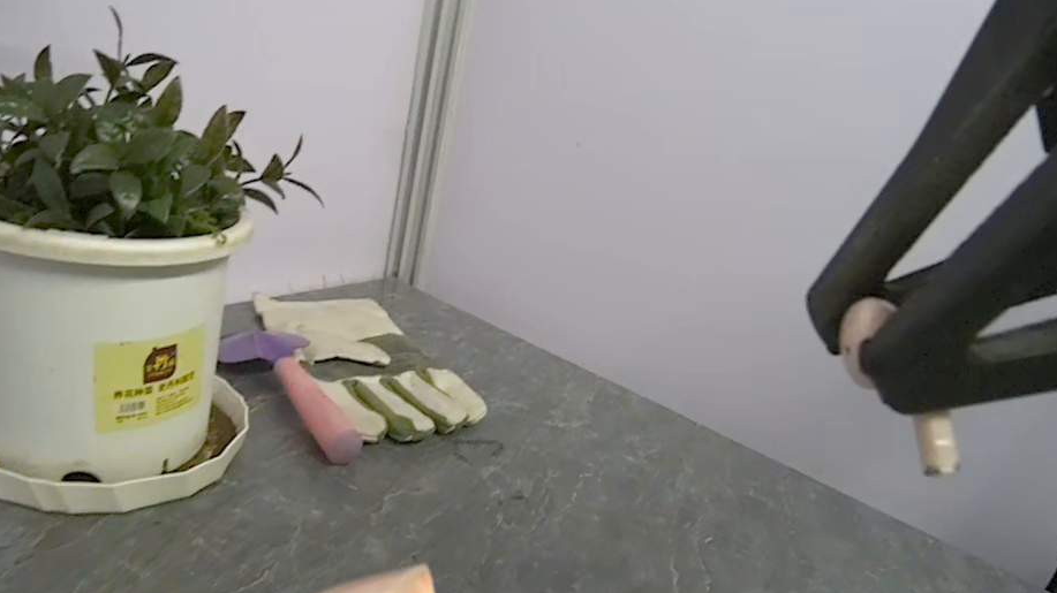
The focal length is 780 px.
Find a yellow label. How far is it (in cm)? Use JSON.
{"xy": [143, 371], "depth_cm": 41.4}
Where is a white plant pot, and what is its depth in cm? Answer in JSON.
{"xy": [82, 318], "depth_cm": 38.4}
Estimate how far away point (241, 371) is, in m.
0.61
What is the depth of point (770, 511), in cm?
60.8
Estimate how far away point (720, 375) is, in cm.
78.0
